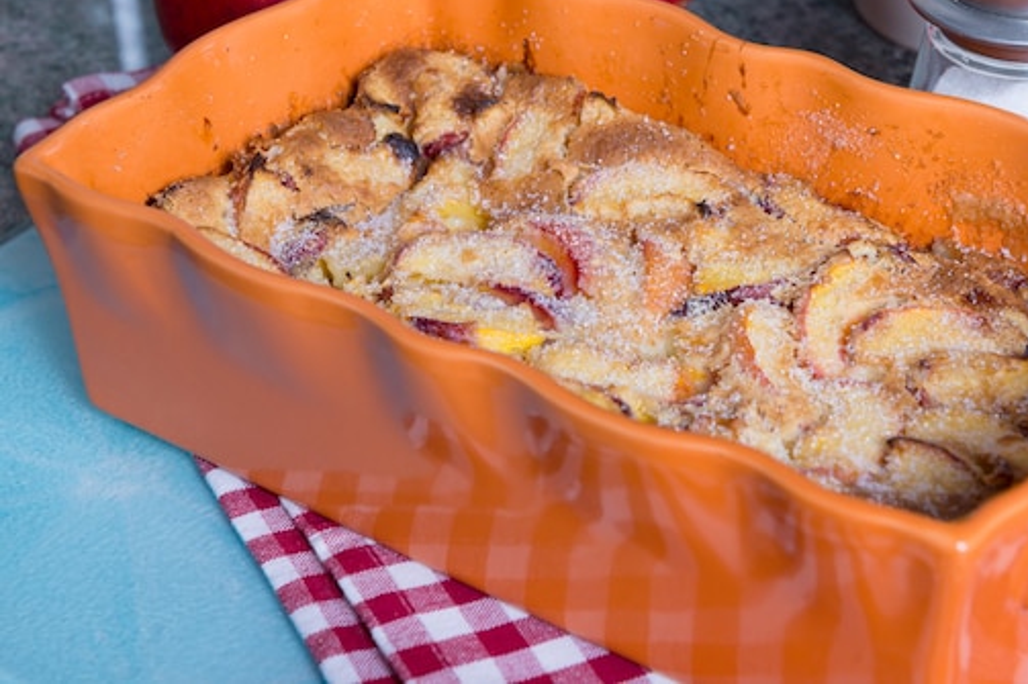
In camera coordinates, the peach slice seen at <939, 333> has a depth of 0.519 m.
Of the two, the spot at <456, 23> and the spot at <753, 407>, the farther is the spot at <456, 23>.
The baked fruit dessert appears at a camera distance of 0.536 m.
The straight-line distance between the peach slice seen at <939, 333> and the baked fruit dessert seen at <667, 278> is 0.063 m.
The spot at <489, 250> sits 0.547 m from the camera.
